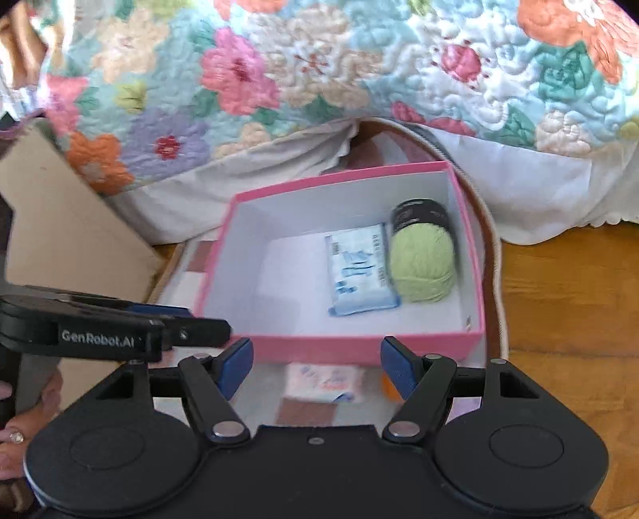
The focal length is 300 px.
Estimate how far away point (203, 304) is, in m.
0.312
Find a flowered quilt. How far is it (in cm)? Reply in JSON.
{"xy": [320, 80], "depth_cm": 29.1}
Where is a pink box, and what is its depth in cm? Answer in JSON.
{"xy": [360, 349], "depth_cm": 26.0}
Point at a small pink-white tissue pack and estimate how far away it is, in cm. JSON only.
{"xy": [324, 381], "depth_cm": 31.1}
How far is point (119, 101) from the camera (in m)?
0.331
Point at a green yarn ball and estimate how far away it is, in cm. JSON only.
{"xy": [421, 264], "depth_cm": 29.2}
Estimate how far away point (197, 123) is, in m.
0.408
